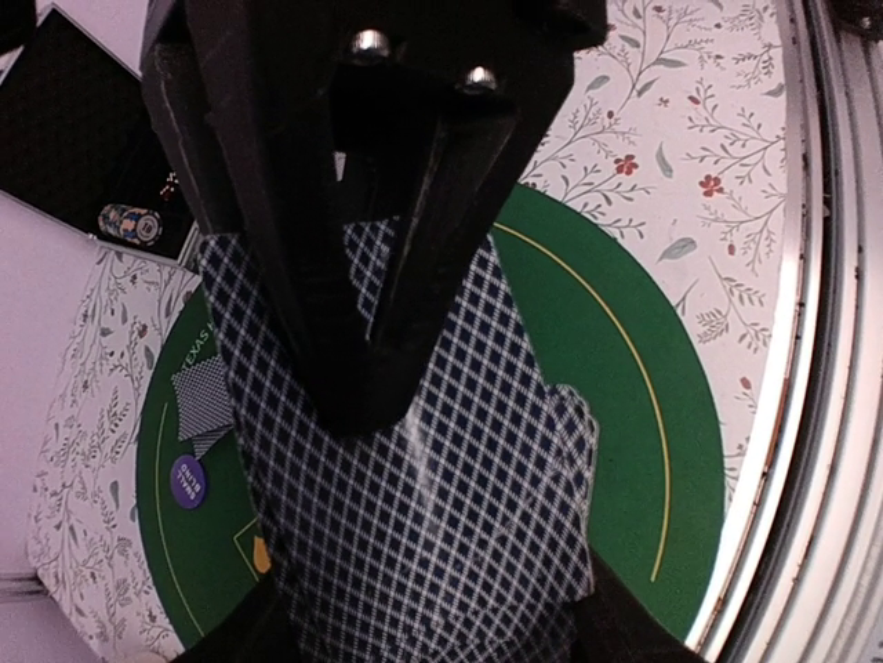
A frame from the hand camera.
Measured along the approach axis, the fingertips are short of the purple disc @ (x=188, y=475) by 19.8 centimeters.
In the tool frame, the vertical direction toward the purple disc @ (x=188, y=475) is down.
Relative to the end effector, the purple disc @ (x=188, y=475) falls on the left.
